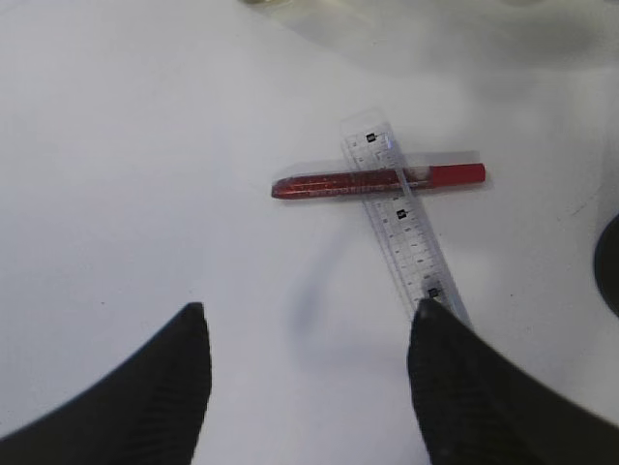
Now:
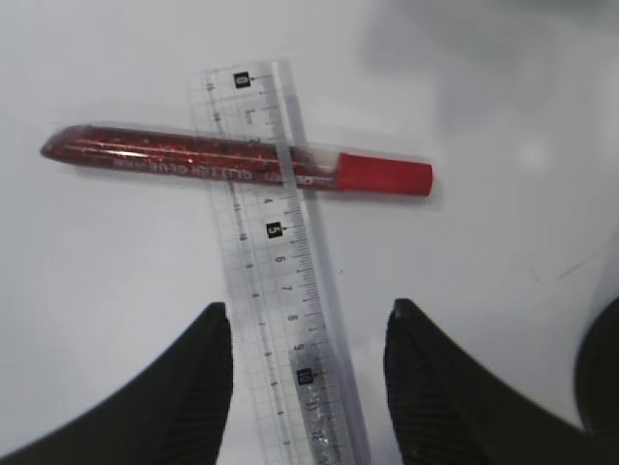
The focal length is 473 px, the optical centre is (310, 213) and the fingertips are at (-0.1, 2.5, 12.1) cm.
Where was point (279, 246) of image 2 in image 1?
[405, 222]
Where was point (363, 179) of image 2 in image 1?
[445, 178]
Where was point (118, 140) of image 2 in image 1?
[310, 181]
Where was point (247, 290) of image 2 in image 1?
[392, 249]
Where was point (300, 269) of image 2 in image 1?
[419, 233]
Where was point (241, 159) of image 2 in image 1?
[376, 179]
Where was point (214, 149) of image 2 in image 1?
[361, 177]
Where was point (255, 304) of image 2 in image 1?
[398, 257]
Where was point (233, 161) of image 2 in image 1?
[372, 181]
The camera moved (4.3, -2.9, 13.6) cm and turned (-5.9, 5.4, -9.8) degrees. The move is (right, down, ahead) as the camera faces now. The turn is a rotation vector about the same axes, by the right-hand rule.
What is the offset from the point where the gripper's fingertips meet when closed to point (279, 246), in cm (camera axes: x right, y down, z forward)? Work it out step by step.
Match in image 1: (405, 222)
Lens distortion: small
Without the rotation = (405, 222) rotated by (5.9, -5.4, 9.8) degrees = (361, 186)
Shift in x = 361 - 279 = 82 px
Pixels from centre = 361 - 310 = 51 px
Depth = (focal length · move right - pixels from centre · move ahead) / shift = (473 · 4.3 - 51 · 13.6) / 82 = (2033.9 - 693.6) / 82 = 1340.3 / 82 = 16.3 cm
Right of the camera = (x - centre x) · depth / focal length = (279 - 310) · 16.3 / 473 = -1.1 cm
Down from the camera = (y - centre y) · depth / focal length = (246 - 213) · 16.3 / 473 = 1.1 cm
From the fingertips = (right, down, depth) - fingertips = (-1.1, 1.1, 16.3) - (-0.1, 2.5, 12.1) = (-1.0, -1.4, 4.2) cm
Is that point where the fingertips would close? no
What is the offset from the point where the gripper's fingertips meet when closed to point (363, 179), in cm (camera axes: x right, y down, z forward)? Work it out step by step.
Match in image 1: (445, 178)
Lens distortion: small
Without the rotation = (445, 178) rotated by (5.9, -5.4, 9.8) degrees = (407, 150)
Shift in x = 407 - 363 = 44 px
Pixels from centre = 407 - 310 = 97 px
Depth = (focal length · move right - pixels from centre · move ahead) / shift = (473 · 4.3 - 97 · 13.6) / 44 = (2033.9 - 1319.2) / 44 = 714.7 / 44 = 16.2 cm
Right of the camera = (x - centre x) · depth / focal length = (363 - 310) · 16.2 / 473 = 1.8 cm
Down from the camera = (y - centre y) · depth / focal length = (179 - 213) · 16.2 / 473 = -1.2 cm
From the fingertips = (right, down, depth) - fingertips = (1.8, -1.2, 16.2) - (-0.1, 2.5, 12.1) = (1.9, -3.7, 4.1) cm
Is that point where the fingertips would close? no
